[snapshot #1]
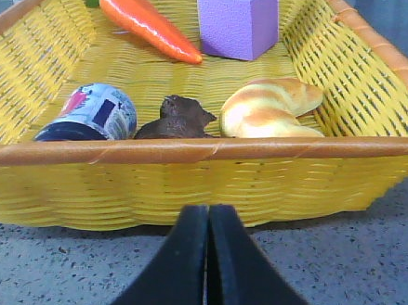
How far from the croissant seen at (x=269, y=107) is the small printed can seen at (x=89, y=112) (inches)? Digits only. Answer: 4
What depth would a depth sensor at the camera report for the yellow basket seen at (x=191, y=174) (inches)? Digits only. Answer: 8
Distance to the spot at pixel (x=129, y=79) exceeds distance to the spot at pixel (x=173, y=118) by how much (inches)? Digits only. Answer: 6
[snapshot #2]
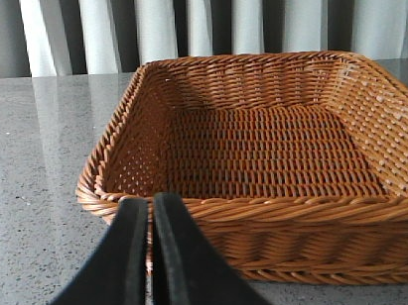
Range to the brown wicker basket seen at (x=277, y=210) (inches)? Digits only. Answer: 10
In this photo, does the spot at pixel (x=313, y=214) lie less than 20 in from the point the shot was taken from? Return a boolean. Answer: true
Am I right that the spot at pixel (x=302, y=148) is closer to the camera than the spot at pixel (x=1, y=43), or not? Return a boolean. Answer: true
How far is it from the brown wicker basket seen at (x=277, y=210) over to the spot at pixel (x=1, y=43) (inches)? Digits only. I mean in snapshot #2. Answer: 26
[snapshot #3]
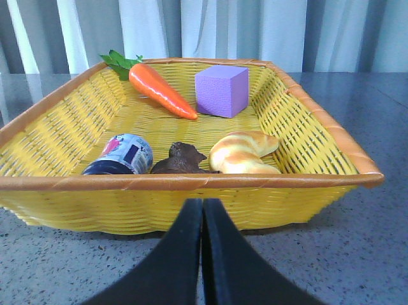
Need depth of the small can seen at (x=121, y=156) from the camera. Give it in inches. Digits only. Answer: 10
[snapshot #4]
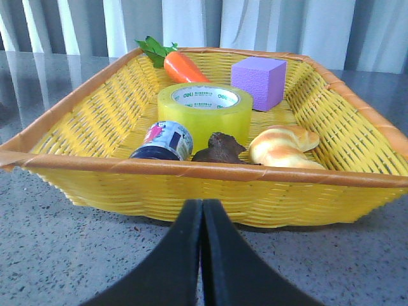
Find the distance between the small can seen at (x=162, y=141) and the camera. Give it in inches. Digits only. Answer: 10
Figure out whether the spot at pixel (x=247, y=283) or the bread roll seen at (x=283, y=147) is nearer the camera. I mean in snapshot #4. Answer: spot at pixel (x=247, y=283)
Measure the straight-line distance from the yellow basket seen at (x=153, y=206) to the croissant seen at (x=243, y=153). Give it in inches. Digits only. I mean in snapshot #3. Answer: 4
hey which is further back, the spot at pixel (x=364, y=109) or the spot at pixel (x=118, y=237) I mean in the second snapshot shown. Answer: spot at pixel (x=364, y=109)
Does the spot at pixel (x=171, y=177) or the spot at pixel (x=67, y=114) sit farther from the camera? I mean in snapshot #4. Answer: spot at pixel (x=67, y=114)
